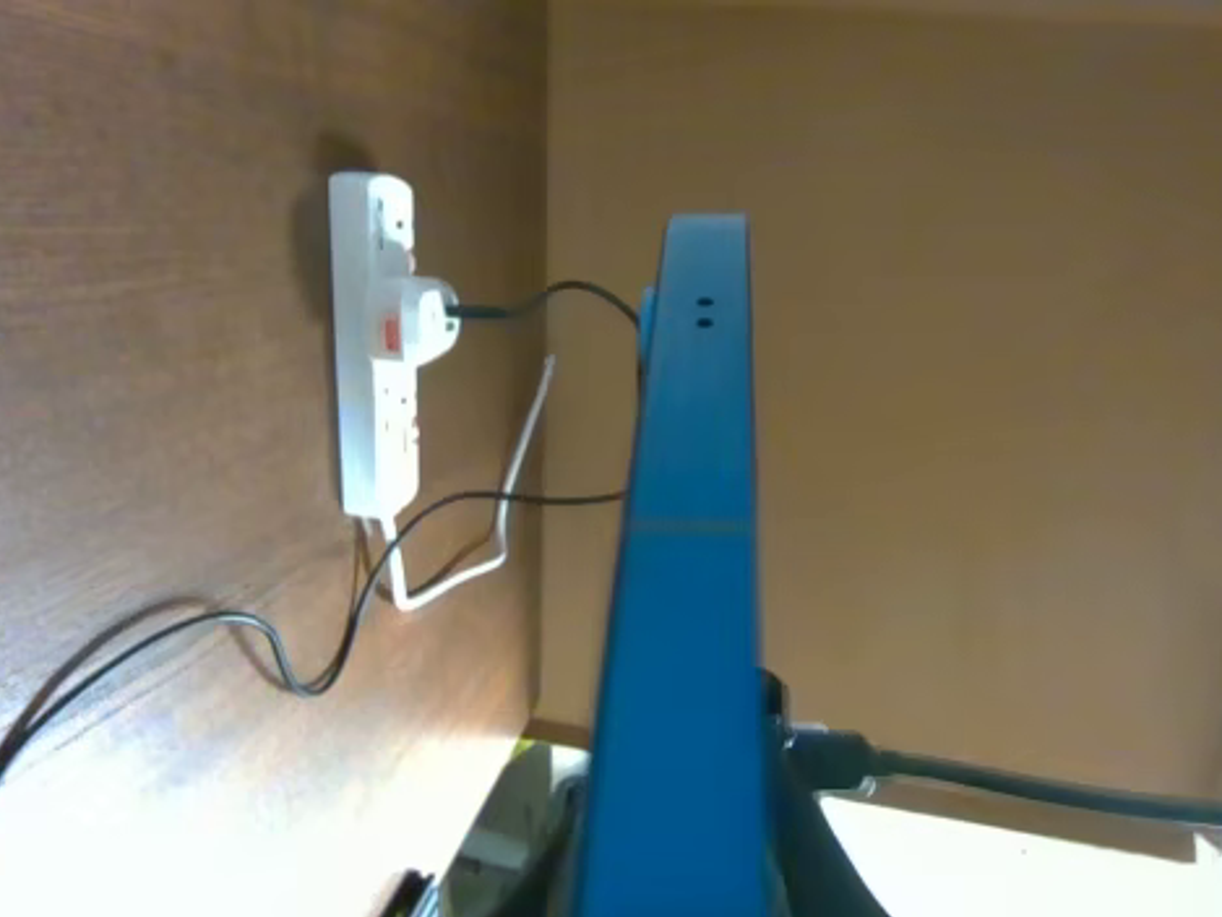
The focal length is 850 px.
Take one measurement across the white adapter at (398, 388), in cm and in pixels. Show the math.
Real size ≈ 20.3 cm
Opposite edges: (391, 179), (403, 507)
Size in pixels = √((403 − 391)² + (507 − 179)²) = 328 px
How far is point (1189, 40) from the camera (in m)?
0.750
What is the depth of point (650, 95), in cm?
82.3
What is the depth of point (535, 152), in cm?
81.1
